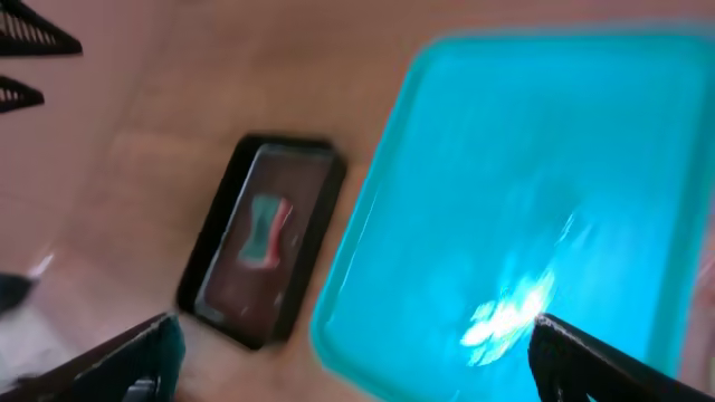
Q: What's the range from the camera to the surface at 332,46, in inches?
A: 23.9 in
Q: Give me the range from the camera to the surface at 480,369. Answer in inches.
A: 12.6 in
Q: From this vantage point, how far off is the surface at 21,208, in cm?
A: 78.0 cm
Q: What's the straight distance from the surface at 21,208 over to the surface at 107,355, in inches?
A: 38.7 in
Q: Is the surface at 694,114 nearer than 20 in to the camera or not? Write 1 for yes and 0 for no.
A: 1
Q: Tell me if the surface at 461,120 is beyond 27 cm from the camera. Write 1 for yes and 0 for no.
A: 1
